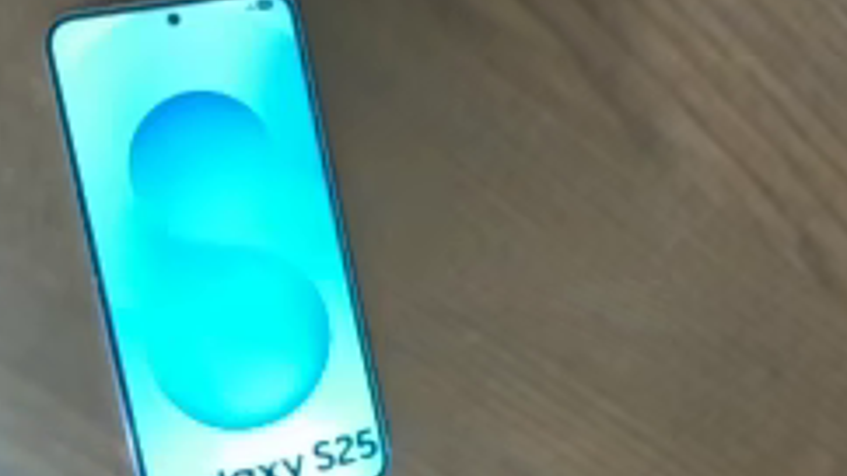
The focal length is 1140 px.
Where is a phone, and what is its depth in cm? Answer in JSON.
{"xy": [180, 75], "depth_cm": 30.8}
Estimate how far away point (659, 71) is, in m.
0.38
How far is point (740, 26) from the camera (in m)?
0.39
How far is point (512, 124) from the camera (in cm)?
35.8
